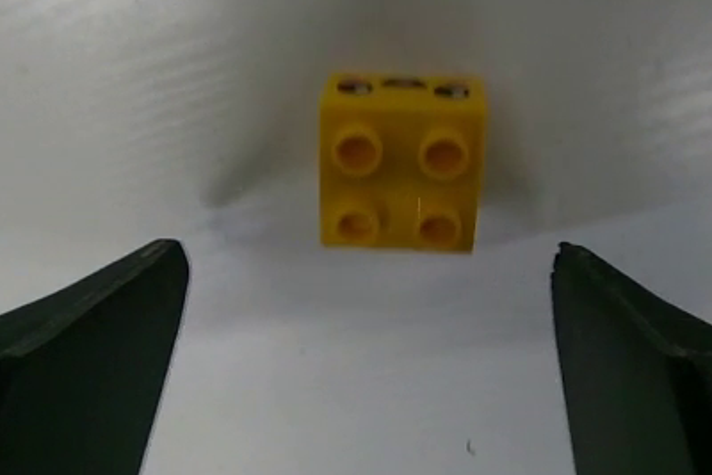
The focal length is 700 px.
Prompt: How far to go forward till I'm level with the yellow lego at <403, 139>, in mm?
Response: 8 mm

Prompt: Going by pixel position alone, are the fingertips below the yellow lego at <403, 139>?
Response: yes

